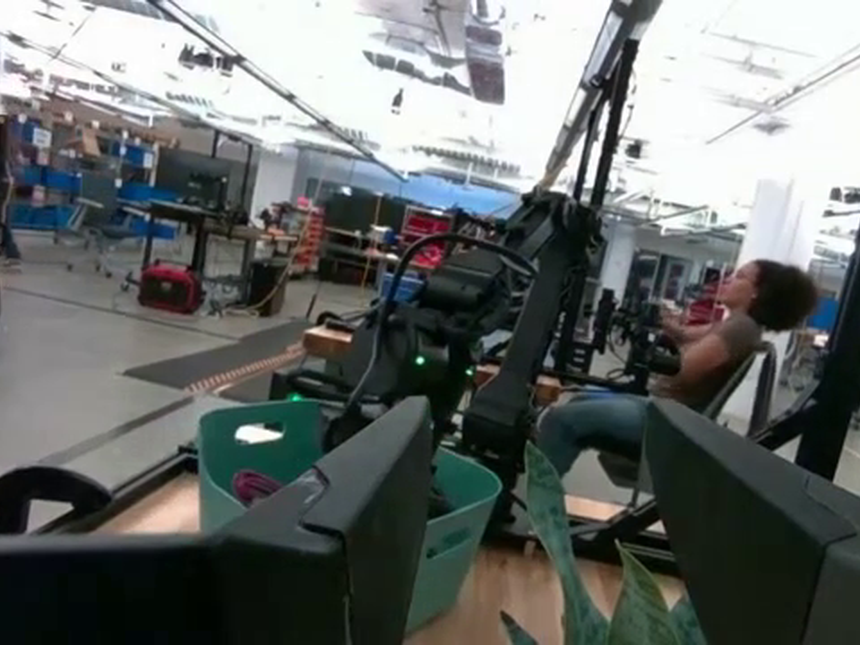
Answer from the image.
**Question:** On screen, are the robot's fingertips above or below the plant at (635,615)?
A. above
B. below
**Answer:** A. above

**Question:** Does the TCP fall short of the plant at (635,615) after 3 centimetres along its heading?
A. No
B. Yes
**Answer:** B. Yes

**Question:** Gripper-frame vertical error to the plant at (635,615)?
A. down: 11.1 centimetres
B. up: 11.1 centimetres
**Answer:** A. down: 11.1 centimetres

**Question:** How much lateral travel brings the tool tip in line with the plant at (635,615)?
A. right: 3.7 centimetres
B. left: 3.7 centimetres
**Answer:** A. right: 3.7 centimetres

